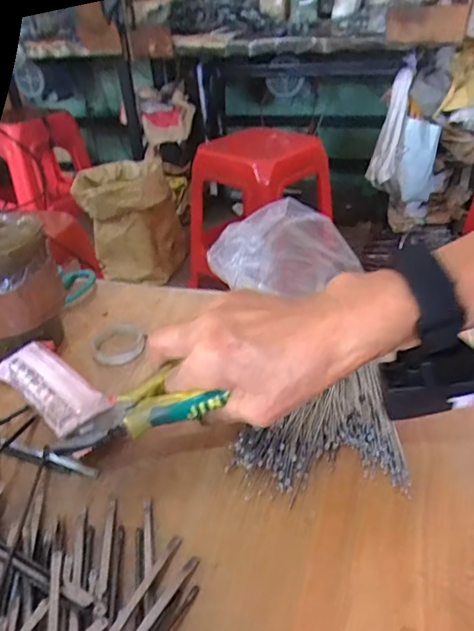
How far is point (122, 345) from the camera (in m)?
0.432
